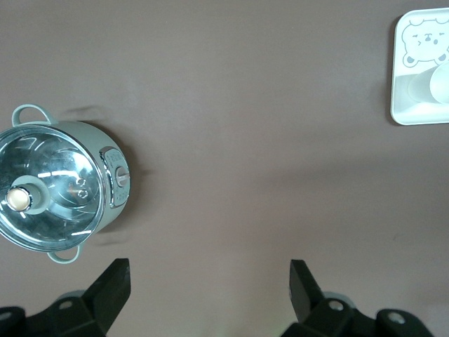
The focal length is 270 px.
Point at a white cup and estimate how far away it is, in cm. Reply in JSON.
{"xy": [429, 87], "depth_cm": 53.6}
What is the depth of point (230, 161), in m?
0.609
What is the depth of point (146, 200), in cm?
63.3
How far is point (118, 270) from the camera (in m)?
0.137
